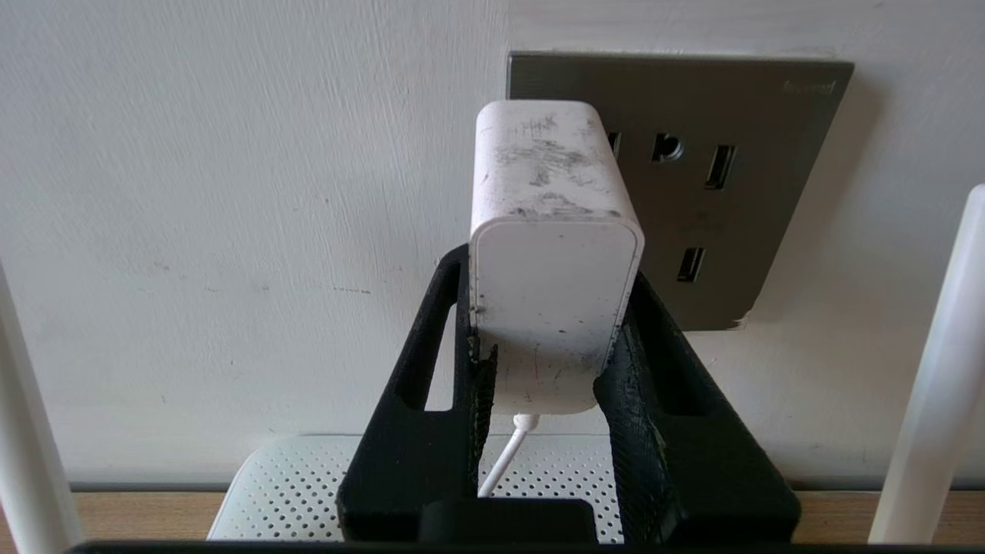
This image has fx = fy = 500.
How wide does the white adapter measure (centimetres)? Say it as you would aloud.
Answer:
three centimetres
Length of the white adapter (centimetres)? Say it as you would aloud.
Answer:
seven centimetres
